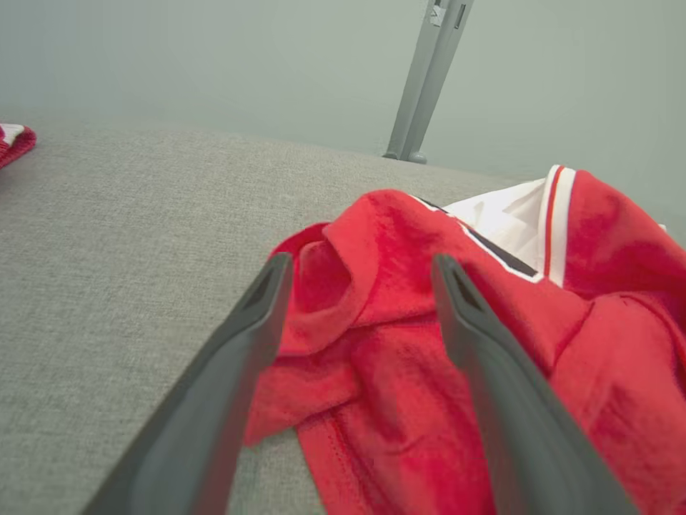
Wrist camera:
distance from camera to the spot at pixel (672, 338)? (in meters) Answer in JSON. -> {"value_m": 0.146}
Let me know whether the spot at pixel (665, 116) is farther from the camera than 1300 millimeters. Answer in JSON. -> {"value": false}
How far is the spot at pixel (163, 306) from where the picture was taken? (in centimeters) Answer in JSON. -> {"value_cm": 17.7}
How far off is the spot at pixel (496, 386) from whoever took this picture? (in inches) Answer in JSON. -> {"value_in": 2.7}
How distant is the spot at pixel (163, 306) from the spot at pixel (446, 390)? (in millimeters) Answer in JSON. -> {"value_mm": 140}
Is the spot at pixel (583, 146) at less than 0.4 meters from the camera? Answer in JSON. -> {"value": false}
